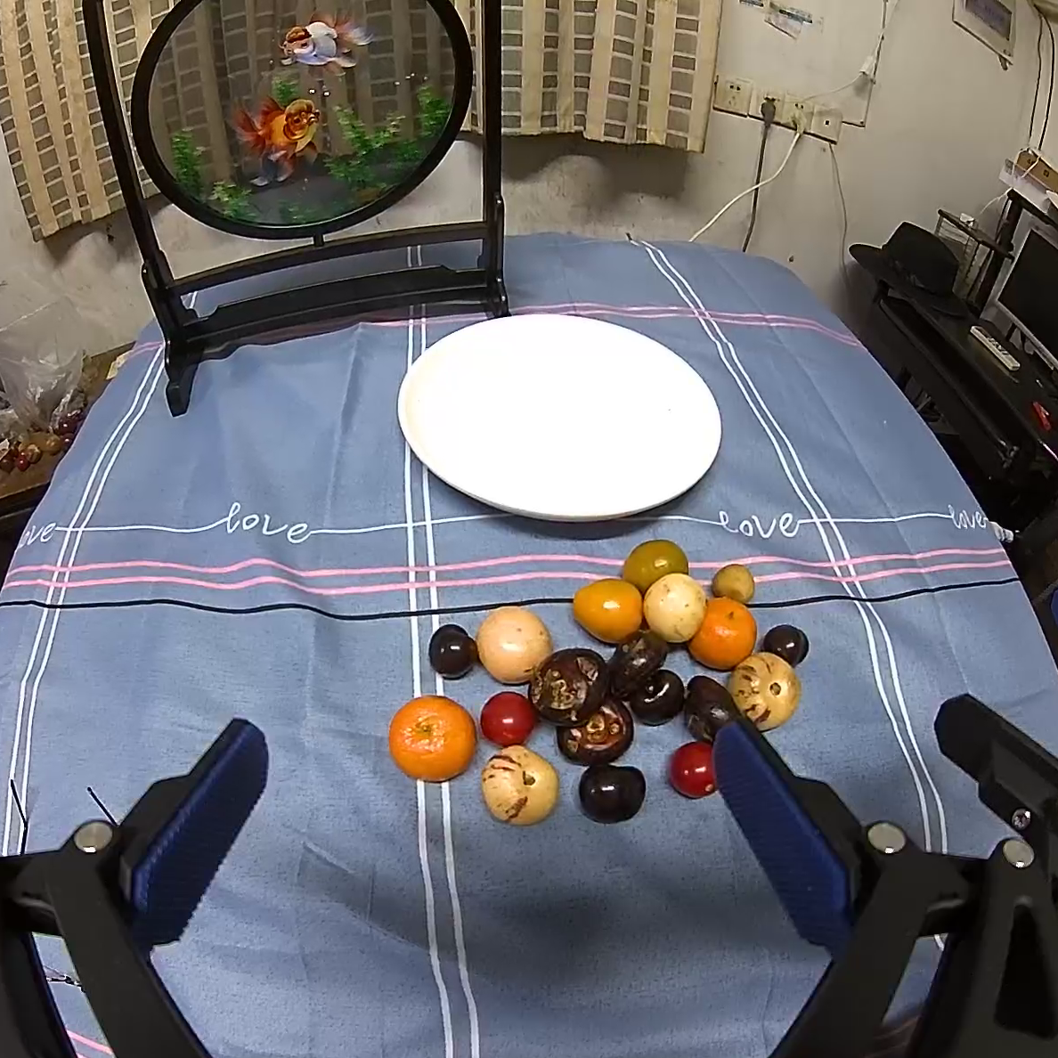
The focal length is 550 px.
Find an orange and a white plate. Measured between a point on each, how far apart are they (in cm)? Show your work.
Orange: at (432, 733), depth ≈ 26.5 cm
White plate: at (545, 416), depth ≈ 44.3 cm
Gap across the image ≈ 22.1 cm
Depth gap = 44.3 − 26.5 = 17.8 cm
Distance = √(gap across the image² + depth gap²) = √(22.1² + 17.8²) = 28.4 cm
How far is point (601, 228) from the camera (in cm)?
105.1
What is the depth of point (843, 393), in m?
0.458
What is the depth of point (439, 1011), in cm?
20.5
